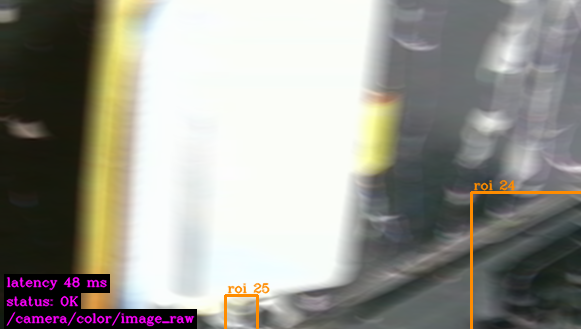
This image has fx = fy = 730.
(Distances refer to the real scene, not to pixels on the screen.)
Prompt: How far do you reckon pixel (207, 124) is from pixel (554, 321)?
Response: Measured in 3D, the distance from pixel (207, 124) to pixel (554, 321) is 29.6 cm.

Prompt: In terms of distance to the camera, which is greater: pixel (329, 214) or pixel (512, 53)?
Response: Between pixel (329, 214) and pixel (512, 53), the one lying at greater depth is pixel (512, 53).

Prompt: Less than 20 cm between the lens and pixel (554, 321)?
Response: no

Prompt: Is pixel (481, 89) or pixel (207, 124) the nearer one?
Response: Out of pixel (481, 89) and pixel (207, 124), closest to the camera is pixel (207, 124).

